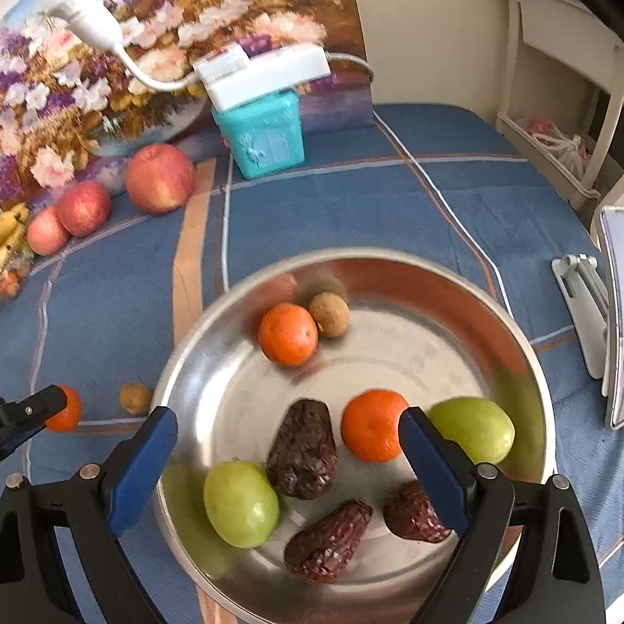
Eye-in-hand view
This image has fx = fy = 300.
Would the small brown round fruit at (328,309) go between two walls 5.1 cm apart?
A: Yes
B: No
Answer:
A
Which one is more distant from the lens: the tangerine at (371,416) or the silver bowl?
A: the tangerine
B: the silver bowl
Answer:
B
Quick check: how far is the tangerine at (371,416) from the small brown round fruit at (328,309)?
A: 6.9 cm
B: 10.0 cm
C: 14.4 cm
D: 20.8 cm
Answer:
A
